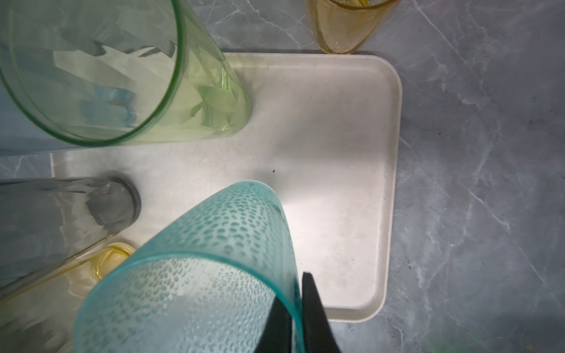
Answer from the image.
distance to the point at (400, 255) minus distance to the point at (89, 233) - 5.0 centimetres
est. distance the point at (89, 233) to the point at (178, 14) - 20.4 centimetres
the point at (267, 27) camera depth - 21.2 centimetres
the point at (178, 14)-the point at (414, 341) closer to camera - the point at (178, 14)
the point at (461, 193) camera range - 21.9 centimetres
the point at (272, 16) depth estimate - 21.1 centimetres
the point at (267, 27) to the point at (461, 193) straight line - 27.1 centimetres
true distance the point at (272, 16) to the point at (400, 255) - 28.5 centimetres
